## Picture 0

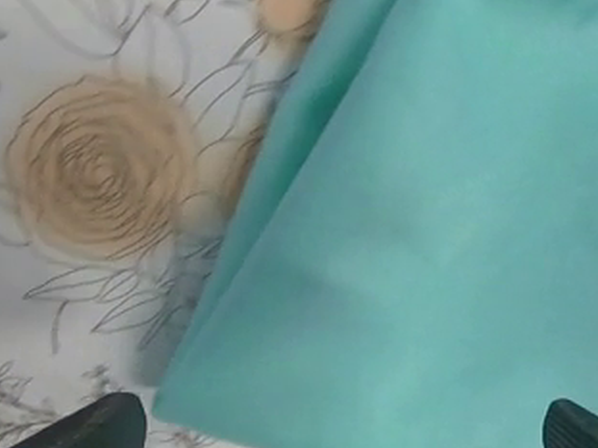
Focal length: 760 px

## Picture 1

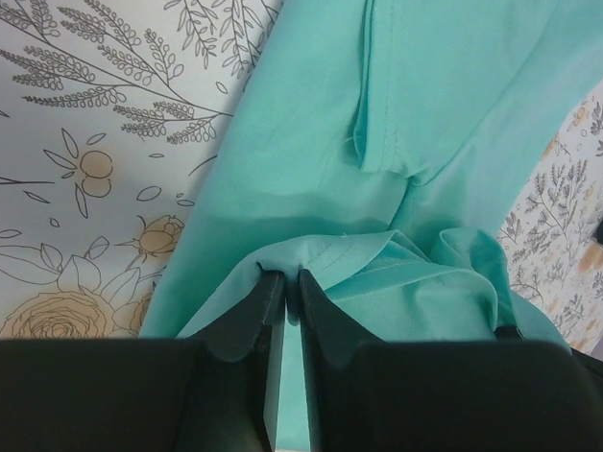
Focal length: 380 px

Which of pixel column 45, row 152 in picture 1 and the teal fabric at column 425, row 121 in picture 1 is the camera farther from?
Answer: The teal fabric at column 425, row 121 in picture 1 is deeper.
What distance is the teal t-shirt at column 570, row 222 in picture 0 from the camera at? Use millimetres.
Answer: About 209 millimeters.
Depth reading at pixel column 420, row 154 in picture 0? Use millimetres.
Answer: 179 millimeters, roughly.
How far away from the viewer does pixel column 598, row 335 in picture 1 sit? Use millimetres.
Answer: Around 571 millimeters.
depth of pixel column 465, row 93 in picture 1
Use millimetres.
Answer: It's about 186 millimeters away.
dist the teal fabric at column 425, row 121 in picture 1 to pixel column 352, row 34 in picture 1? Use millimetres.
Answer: It's about 55 millimeters.
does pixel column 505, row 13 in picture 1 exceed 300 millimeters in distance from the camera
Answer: no
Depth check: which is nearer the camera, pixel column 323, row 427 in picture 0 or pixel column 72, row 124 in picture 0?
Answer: It's pixel column 72, row 124 in picture 0.
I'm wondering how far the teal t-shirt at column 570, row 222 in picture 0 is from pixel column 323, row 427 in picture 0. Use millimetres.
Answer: They're about 89 millimeters apart.
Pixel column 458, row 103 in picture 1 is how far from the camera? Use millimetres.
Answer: Roughly 187 millimeters.
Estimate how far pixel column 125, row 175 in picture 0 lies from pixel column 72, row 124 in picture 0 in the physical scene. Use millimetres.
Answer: roughly 15 millimeters
